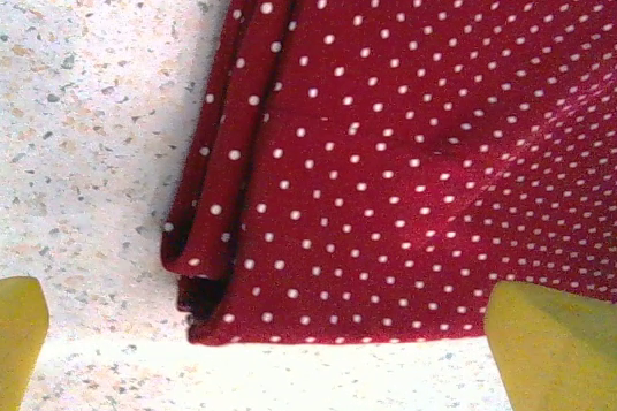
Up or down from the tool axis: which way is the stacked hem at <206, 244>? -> Down.
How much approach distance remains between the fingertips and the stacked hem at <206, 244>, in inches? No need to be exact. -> Approximately 2 in.
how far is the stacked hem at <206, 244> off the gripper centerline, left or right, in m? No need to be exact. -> 0.02 m to the left.
